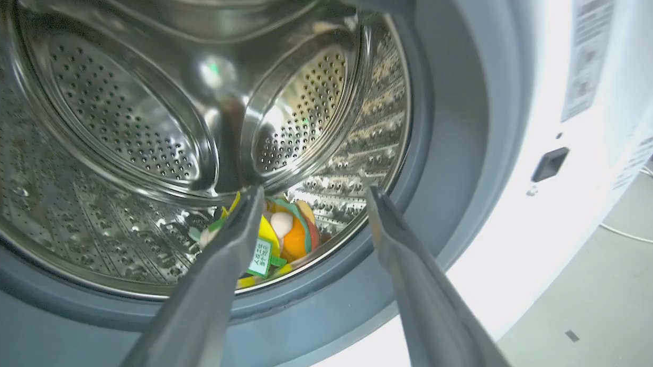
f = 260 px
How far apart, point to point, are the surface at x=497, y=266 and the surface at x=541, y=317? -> 47.8 cm
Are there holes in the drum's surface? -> Yes, many small holes.
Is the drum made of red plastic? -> No, it's shiny silver metal.
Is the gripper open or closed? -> The gripper is open.
